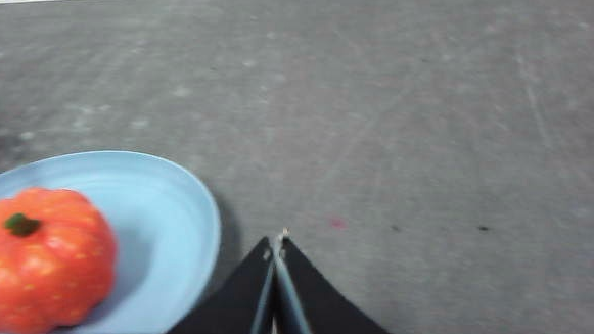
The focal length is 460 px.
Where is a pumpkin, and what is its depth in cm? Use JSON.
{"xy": [32, 258], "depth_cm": 22.1}
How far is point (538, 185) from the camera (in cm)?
31.2
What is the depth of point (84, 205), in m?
0.251
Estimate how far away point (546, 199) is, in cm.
30.0
